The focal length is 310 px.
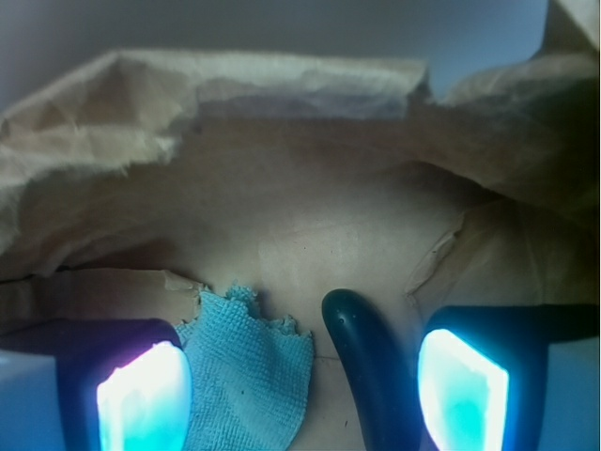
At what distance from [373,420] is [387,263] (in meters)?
0.063

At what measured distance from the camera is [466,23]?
131 mm

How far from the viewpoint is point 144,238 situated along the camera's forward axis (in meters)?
0.161

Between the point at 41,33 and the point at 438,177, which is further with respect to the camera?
the point at 41,33

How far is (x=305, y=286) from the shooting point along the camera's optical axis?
0.145m

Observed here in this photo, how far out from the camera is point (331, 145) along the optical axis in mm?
125

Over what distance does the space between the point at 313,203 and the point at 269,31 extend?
92mm

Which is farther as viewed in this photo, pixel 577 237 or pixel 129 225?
pixel 129 225

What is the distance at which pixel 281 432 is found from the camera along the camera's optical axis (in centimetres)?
12.0

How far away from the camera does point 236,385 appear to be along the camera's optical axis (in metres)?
0.122

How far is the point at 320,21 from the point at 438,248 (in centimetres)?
12.1

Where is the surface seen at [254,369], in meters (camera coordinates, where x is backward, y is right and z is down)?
(-0.122, -0.013, 0.055)

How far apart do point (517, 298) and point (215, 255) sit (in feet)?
0.444

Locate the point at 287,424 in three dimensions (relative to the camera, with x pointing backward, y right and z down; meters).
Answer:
(-0.120, 0.001, 0.077)

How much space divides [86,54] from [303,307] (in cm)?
19.5

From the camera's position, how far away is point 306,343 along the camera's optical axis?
135mm

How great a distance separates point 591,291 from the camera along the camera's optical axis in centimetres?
10.4

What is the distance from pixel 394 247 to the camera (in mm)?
135

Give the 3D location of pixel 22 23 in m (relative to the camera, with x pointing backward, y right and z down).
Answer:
(-0.175, -0.172, -0.135)

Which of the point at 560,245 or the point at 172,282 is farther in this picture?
the point at 172,282

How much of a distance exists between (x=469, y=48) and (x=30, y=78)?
25.2 centimetres
